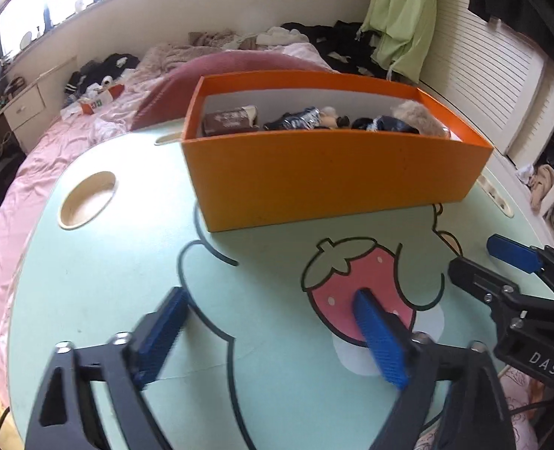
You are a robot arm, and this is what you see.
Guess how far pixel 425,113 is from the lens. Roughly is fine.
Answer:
15 cm
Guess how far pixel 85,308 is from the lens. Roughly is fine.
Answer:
10 cm
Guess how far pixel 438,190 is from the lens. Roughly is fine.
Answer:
15 cm
